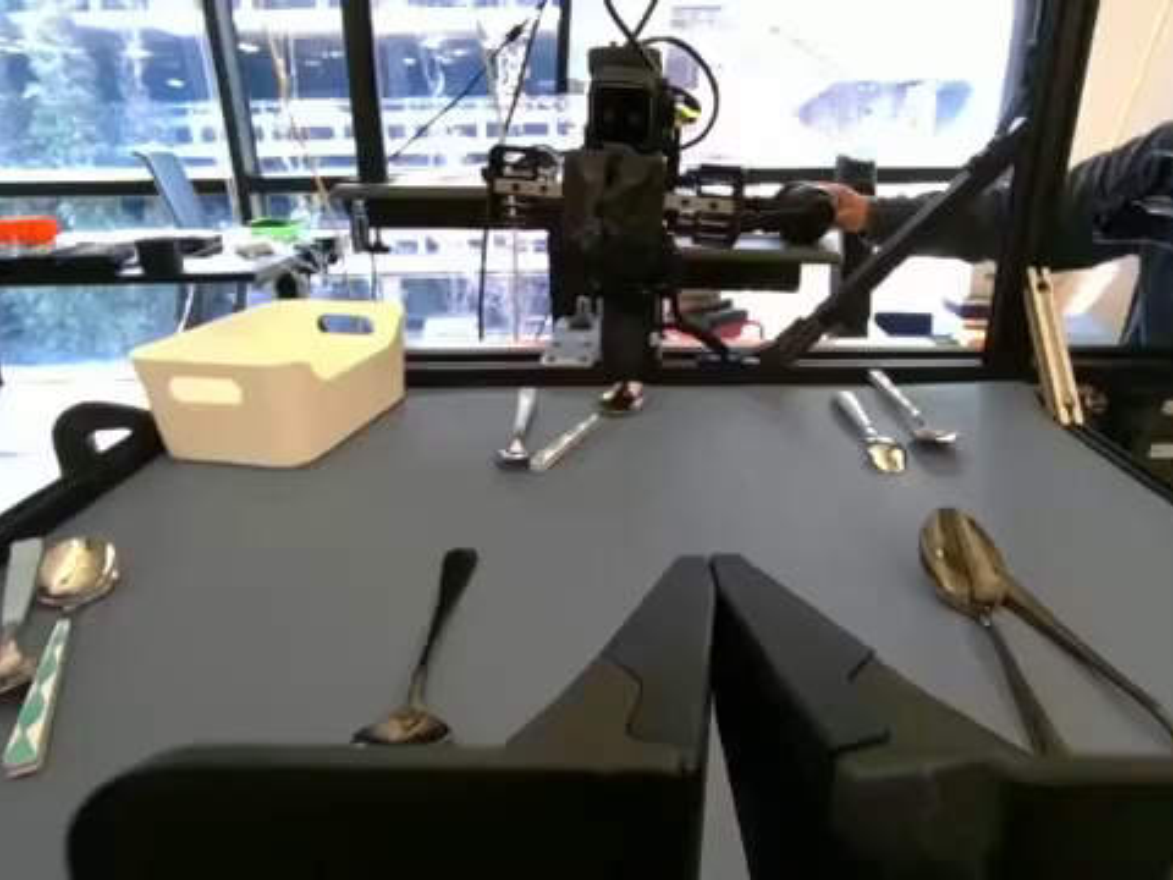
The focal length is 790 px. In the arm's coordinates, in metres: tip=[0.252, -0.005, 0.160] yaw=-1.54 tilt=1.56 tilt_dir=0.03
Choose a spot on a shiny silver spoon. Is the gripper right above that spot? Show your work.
Shiny silver spoon: at (404, 724)
Where the gripper would land: below the image
Error right in the image ~ -0.100 m
Error up in the image ~ 0.166 m
Image right, in the arm's axes = (cos(yaw), sin(yaw)) = (cos(-1.54), sin(-1.54)) = (0.031, -1.000)
Image up, in the arm's axes = (-sin(yaw), cos(yaw)) = (1.000, 0.031)
Move = error right * image right + error up * image up = -0.100 * (0.031, -1.000) + 0.166 * (1.000, 0.031) = (0.163, 0.105) m
New position = tip + move = (0.252, -0.005) + (0.163, 0.105) = (0.415, 0.100) m
Length of the move = sqrt(0.163**2 + 0.105**2) = 0.194 m
Lined up (within 0.02 m)? 0.194 >= 0.02, so no
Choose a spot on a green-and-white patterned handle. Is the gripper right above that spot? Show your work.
Green-and-white patterned handle: at (32, 724)
Where the gripper would land: below the image
Error right in the image ~ -0.254 m
Error up in the image ~ 0.166 m
Image right, in the arm's axes = (cos(yaw), sin(yaw)) = (cos(-1.54), sin(-1.54)) = (0.031, -1.000)
Image up, in the arm's axes = (-sin(yaw), cos(yaw)) = (1.000, 0.031)
Move = error right * image right + error up * image up = -0.254 * (0.031, -1.000) + 0.166 * (1.000, 0.031) = (0.158, 0.259) m
New position = tip + move = (0.252, -0.005) + (0.158, 0.259) = (0.410, 0.254) m
Length of the move = sqrt(0.158**2 + 0.259**2) = 0.303 m
Lined up (within 0.02 m)? 0.303 >= 0.02, so no
